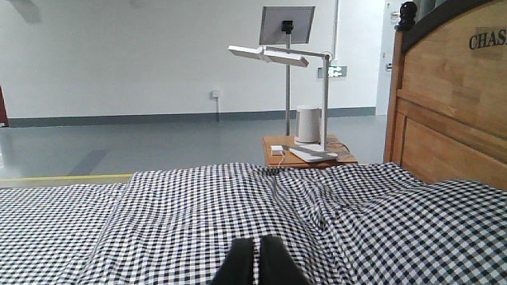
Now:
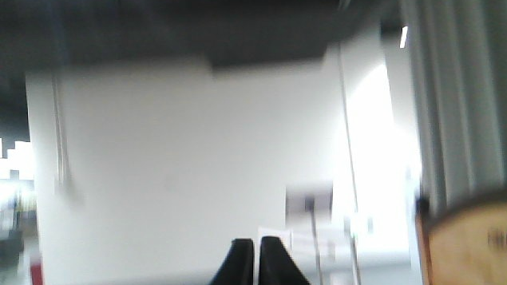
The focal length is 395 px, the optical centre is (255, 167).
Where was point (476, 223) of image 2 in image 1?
[462, 21]
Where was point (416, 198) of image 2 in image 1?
[402, 6]
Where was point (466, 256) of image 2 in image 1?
[442, 63]
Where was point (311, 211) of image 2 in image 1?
[286, 36]
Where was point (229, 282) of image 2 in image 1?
on the gripper
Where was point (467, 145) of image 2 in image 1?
out of view
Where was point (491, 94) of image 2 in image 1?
out of view
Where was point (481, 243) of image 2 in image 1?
[462, 44]
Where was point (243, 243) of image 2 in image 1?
on the gripper
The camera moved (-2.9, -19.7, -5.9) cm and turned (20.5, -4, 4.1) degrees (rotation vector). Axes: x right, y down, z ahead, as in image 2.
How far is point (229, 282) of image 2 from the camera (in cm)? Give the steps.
Match in image 1: it moves with the camera, so can't triangulate
Depth ~ 8.9 cm
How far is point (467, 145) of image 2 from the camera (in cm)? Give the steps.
Match in image 1: out of view, so can't triangulate
Depth ~ 123.0 cm
